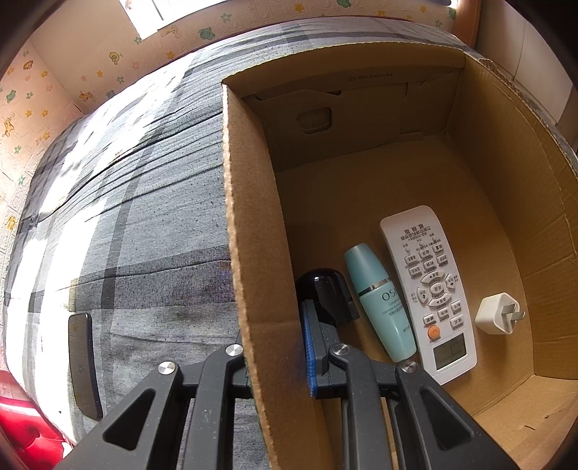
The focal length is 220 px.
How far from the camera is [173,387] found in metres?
0.06

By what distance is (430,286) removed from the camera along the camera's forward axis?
5.05 inches

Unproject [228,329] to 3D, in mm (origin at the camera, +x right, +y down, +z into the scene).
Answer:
(-46, 64, 167)

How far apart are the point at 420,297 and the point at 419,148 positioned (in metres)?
0.16

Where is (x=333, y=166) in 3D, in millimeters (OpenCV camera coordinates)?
(46, -81, 201)

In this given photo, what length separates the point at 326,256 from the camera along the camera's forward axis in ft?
0.56

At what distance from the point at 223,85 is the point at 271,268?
128 mm

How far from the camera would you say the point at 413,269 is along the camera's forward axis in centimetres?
13.2

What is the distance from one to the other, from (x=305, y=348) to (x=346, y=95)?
0.18m

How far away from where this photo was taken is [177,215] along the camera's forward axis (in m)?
0.23

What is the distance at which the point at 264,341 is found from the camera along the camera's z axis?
6.8 cm

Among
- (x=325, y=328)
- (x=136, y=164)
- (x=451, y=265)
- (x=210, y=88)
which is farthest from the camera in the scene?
(x=210, y=88)

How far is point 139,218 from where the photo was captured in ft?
0.81

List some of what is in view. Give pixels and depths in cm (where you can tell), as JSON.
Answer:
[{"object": "dark phone", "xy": [84, 365]}, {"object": "grey plaid bed", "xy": [137, 217], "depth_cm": 24.7}, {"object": "cardboard box", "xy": [249, 231], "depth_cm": 8.2}]

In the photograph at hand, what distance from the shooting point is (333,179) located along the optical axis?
0.640ft

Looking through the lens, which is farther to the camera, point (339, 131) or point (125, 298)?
point (125, 298)

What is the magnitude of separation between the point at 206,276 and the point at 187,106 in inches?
14.72

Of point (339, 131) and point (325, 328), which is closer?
point (325, 328)
